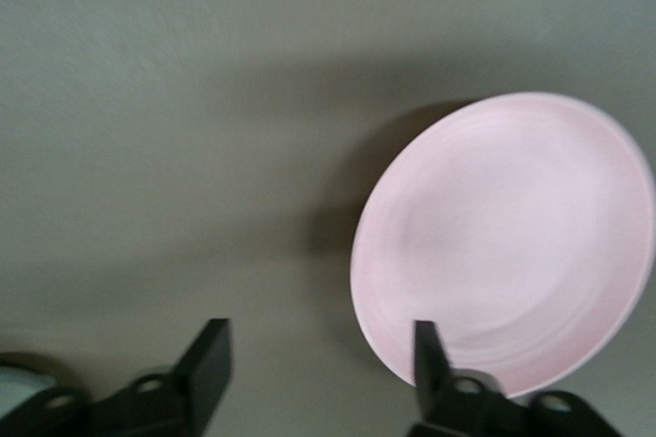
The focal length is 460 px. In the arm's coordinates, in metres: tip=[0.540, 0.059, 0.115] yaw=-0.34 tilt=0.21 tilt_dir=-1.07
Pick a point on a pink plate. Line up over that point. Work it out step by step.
Pink plate: at (508, 230)
Going straight down, the gripper lands at: (301, 243)
Error right in the picture ≈ 0.136 m
Error up in the picture ≈ -0.002 m
Picture right, in the arm's axes = (cos(yaw), sin(yaw)) = (cos(-0.34), sin(-0.34)) = (0.943, -0.333)
Picture up, in the arm's axes = (-sin(yaw), cos(yaw)) = (0.333, 0.943)
Move = error right * picture right + error up * picture up = 0.136 * (0.943, -0.333) + (-0.002) * (0.333, 0.943) = (0.128, -0.047) m
New position = tip + move = (0.540, 0.059) + (0.128, -0.047) = (0.668, 0.012) m
Distance to move = sqrt(0.128^2 + (-0.047)^2) = 0.136 m
Lined up already (within 0.02 m)? 0.136 >= 0.02, so no
